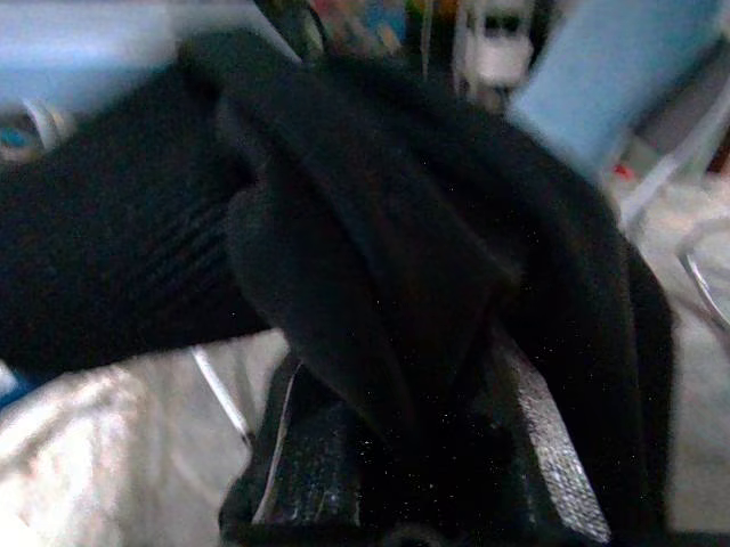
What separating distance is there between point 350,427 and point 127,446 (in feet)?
3.285

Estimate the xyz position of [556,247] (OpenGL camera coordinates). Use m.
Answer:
(0.032, 0.003, -0.078)

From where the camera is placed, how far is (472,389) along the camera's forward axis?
2.44 inches

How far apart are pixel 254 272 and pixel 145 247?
16mm

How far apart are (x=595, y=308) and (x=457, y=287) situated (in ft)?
0.103

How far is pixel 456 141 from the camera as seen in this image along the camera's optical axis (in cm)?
7.5

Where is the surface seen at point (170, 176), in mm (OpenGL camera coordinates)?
(-27, 13, -64)

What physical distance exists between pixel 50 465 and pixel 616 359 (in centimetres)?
105.4

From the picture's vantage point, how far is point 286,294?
0.189 feet

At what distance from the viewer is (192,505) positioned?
80.5 cm

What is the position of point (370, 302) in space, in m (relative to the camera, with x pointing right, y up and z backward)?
(0.001, -0.004, -0.058)

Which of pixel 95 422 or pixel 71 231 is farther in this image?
pixel 95 422

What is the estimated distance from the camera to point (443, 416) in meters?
0.062

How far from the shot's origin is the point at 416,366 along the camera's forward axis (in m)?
0.061

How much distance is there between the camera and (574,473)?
2.18 inches

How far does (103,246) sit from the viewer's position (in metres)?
0.063

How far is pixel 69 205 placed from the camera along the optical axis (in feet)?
0.211

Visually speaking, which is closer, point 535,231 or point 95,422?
point 535,231

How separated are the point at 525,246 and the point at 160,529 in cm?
90.4
